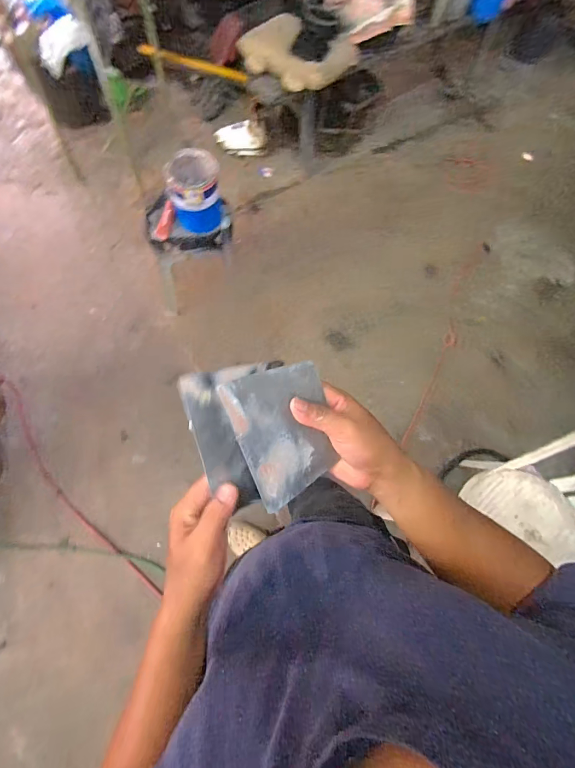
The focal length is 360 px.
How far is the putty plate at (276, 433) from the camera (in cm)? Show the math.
Opposite edges: (248, 372), (299, 495)
Actual span ≈ 13.0 cm
Apparent span = √((299 - 248)² + (495 - 372)²) = 133 px
Depth = focal length × actual span / apparent span = 360 × 13.0 / 133 = 35.2 cm
